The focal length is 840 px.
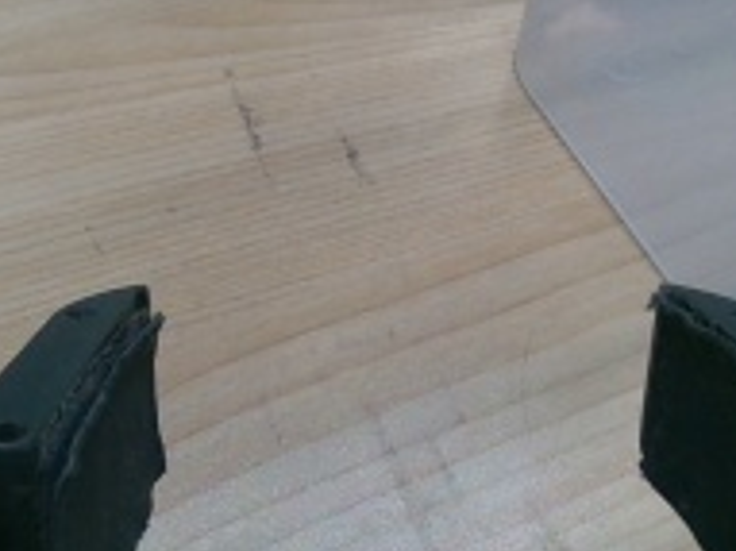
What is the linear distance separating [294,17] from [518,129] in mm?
70

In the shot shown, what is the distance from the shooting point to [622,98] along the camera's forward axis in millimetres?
185

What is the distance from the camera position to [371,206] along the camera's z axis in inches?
7.70

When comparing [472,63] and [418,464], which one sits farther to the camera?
[472,63]

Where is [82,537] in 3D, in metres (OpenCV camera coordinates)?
(-0.026, 0.024, 0.073)

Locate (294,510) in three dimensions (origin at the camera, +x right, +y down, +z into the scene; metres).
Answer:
(-0.014, 0.044, 0.154)

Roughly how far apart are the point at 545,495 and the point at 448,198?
0.239ft

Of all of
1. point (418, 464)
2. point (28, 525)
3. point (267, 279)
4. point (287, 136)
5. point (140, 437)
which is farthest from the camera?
point (287, 136)

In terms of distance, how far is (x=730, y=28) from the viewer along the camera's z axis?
15.2 centimetres

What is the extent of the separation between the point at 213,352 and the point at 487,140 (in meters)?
0.087

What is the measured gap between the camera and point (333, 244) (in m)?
0.189

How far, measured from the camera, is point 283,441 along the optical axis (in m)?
0.162

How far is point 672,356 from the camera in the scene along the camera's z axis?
4.07 inches

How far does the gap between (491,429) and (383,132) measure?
81 millimetres

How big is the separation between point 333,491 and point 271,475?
0.012 metres

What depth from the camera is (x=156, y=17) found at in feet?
0.749

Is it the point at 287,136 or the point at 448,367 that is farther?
the point at 287,136

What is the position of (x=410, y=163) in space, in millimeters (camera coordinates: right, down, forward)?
(10, -27, 203)

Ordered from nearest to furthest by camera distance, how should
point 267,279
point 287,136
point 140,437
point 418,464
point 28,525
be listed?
point 28,525 → point 140,437 → point 418,464 → point 267,279 → point 287,136

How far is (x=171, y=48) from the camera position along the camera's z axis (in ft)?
0.727

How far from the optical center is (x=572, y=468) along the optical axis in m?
0.162

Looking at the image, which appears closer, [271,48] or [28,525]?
[28,525]

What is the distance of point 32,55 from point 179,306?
0.295ft
